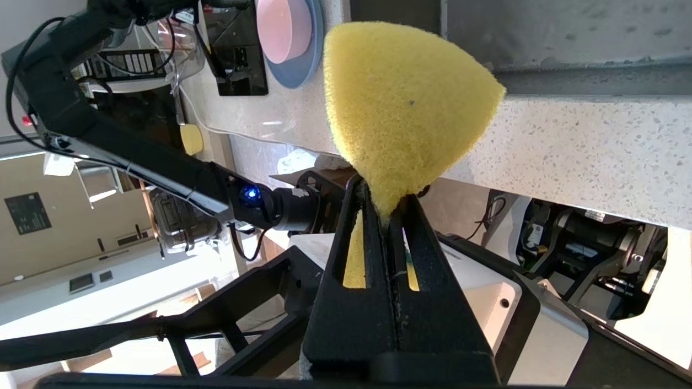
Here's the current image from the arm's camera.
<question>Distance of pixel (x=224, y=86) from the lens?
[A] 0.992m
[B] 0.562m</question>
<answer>[A] 0.992m</answer>
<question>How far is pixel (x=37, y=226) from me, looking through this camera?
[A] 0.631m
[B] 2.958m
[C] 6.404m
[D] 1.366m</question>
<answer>[B] 2.958m</answer>
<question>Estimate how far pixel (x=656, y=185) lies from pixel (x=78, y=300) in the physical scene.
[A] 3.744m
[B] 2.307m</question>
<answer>[A] 3.744m</answer>
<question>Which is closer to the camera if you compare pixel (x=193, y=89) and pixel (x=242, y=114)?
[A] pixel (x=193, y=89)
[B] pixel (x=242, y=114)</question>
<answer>[B] pixel (x=242, y=114)</answer>
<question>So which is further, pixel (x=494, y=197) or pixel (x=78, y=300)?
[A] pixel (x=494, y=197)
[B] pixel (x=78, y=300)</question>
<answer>[B] pixel (x=78, y=300)</answer>
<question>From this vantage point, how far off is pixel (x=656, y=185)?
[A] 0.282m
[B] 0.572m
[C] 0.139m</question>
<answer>[A] 0.282m</answer>
